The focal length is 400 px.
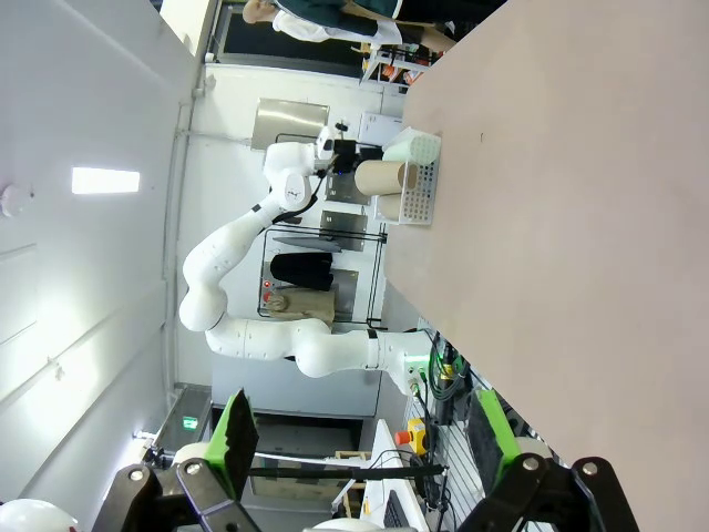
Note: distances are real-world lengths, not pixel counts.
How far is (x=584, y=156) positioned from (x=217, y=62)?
4386 millimetres

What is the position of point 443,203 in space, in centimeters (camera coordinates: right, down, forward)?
(17.1, -15.4, 77.1)

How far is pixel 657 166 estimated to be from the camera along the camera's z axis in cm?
26.0

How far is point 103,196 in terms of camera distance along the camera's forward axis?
2.33 meters

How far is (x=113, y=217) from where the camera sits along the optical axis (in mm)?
2536

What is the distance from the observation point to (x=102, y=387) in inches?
99.20

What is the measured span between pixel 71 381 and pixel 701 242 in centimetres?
289.3

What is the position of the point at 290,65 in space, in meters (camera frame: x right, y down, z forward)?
(-0.707, -2.299, 3.824)

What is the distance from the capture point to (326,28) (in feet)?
6.30

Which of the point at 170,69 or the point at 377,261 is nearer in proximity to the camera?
the point at 170,69

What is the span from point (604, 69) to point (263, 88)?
416.1cm

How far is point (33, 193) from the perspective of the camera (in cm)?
156.3

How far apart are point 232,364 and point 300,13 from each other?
3.38 meters

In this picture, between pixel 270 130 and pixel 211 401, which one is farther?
pixel 211 401

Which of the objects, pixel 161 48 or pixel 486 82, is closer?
pixel 486 82

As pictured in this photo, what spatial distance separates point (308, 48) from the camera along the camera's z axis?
3807 millimetres

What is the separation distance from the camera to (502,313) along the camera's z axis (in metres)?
0.52

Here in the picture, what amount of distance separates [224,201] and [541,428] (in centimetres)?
405.8

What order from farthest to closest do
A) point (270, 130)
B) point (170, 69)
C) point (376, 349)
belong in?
point (270, 130)
point (170, 69)
point (376, 349)

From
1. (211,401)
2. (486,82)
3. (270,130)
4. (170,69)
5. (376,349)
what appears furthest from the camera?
(211,401)

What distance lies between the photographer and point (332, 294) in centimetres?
422.3

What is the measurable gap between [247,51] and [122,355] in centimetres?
328.9

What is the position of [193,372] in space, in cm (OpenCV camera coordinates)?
(-189.6, 106.0, 430.6)
